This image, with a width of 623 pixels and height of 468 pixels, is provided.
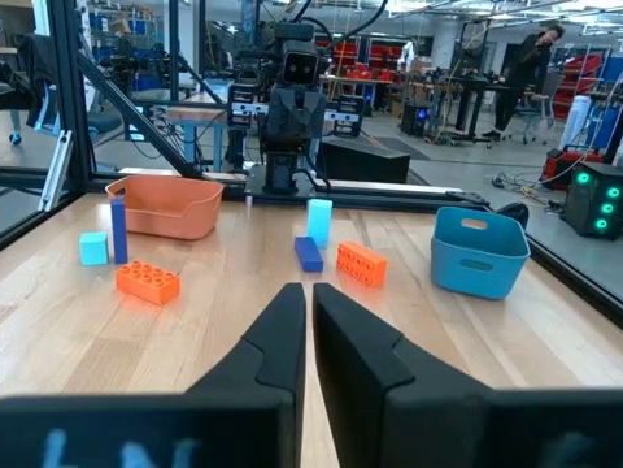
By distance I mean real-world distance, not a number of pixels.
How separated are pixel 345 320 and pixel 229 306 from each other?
14.11 inches

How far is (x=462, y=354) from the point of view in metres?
0.387

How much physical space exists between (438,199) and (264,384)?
78.8 centimetres

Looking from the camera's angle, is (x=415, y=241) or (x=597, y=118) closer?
(x=415, y=241)

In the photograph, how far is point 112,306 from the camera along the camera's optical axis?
0.401 m

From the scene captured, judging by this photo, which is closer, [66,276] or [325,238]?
[66,276]

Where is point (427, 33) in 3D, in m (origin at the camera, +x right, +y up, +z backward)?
(1.423, 2.479, -5.288)

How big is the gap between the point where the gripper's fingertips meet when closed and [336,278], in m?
0.395

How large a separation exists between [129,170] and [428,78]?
5165mm

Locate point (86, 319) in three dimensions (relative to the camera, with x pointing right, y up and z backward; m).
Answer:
(-0.211, -0.080, -0.376)

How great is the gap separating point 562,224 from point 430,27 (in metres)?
3.068

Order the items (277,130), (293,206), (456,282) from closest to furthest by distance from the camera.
(456,282)
(277,130)
(293,206)

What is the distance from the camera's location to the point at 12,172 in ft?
2.341

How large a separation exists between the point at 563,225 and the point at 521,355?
141.34 inches

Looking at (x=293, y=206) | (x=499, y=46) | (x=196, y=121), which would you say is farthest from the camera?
(x=499, y=46)

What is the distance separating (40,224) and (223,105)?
154.4 centimetres

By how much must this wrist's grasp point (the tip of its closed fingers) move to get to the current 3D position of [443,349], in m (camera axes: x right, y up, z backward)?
(0.118, -0.087, -0.284)

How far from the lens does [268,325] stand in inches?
3.13

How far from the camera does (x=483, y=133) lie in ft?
18.702

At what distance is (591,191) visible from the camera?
3271mm

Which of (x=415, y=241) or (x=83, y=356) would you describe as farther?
(x=415, y=241)

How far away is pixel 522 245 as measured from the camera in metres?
0.517

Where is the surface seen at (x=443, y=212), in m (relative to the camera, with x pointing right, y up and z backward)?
(0.181, 0.030, -0.599)

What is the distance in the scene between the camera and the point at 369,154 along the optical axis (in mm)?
2594

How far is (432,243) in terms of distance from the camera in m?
0.501

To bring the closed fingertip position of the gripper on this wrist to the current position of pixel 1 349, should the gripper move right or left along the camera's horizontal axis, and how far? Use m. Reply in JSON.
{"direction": "left", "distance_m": 0.253}

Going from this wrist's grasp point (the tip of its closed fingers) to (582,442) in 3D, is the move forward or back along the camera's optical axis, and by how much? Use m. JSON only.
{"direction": "back", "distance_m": 0.072}
